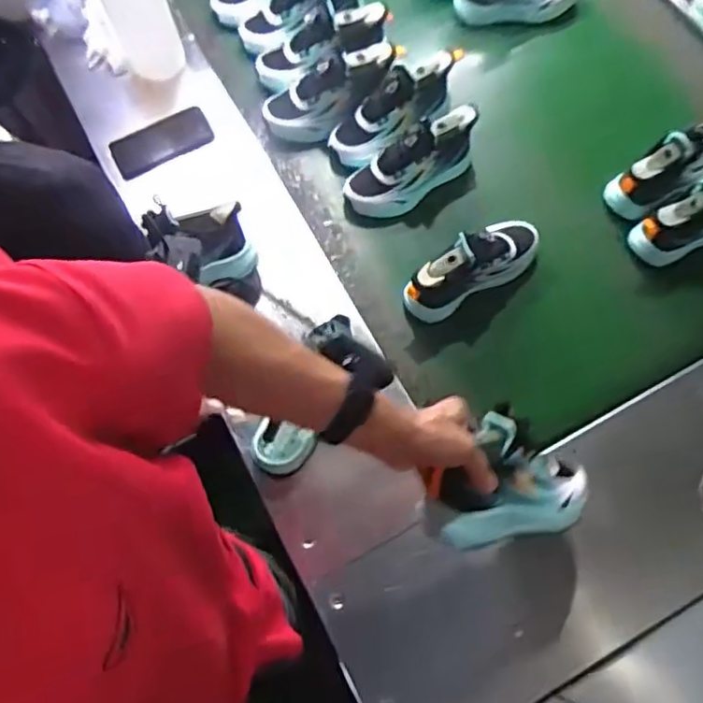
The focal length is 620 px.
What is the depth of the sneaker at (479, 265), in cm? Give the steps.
Edge pixels: (403, 304), (536, 228)
True span across the line of sight ≈ 21.9 cm
Span in the image = √((536 − 403)² + (304 − 228)²) = 153 px
Depth = focal length × true span ÷ span in the image = 620 × 21.9 ÷ 153 = 88.7 cm
